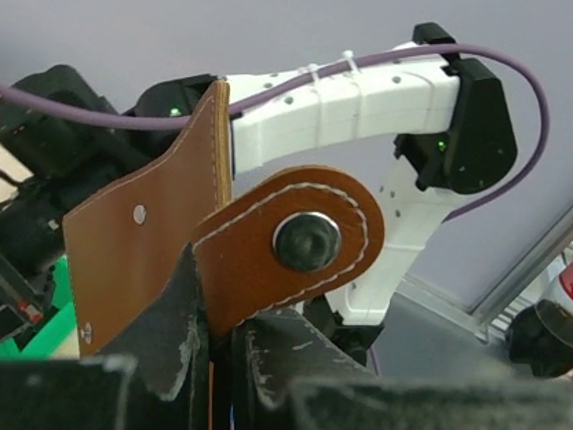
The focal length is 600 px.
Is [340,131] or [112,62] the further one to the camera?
[112,62]

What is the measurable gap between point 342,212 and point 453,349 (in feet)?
3.004

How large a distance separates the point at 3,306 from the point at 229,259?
0.391 meters

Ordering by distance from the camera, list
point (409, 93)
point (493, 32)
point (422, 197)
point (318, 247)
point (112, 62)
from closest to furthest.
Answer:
point (318, 247), point (409, 93), point (422, 197), point (493, 32), point (112, 62)

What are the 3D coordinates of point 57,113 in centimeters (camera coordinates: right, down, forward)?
(-14.8, -6.5, 36.7)

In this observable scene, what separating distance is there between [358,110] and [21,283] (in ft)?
0.928

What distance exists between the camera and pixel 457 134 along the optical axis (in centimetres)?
48.2

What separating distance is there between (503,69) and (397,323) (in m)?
0.398

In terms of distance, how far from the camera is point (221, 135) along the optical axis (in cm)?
14.6

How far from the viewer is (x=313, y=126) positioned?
455 mm

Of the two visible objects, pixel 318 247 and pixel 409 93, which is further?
pixel 409 93

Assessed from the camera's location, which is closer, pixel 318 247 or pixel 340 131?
pixel 318 247

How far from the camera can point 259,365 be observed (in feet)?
0.253

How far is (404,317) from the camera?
3.144 feet

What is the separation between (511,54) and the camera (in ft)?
2.644

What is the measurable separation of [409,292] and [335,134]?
596 mm

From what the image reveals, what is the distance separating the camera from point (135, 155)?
1.350 ft

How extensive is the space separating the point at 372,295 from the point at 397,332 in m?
0.314

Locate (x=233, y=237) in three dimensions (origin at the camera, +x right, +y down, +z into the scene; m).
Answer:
(-0.009, 0.004, 0.099)

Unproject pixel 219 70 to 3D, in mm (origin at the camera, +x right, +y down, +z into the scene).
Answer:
(-104, -222, 902)

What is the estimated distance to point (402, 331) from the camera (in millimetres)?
931

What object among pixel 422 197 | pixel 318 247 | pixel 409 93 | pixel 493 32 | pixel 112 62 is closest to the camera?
pixel 318 247

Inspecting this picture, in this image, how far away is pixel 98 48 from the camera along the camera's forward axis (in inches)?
36.30
